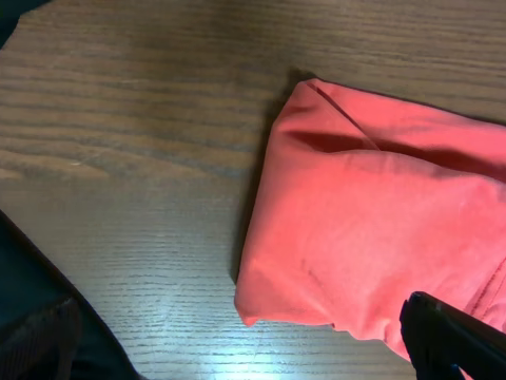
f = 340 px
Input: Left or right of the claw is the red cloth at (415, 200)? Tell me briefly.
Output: Right, I think.
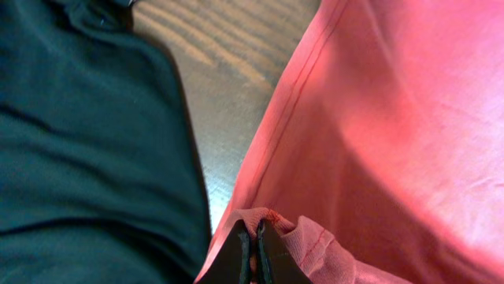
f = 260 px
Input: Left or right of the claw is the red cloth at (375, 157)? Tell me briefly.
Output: Right, I think.
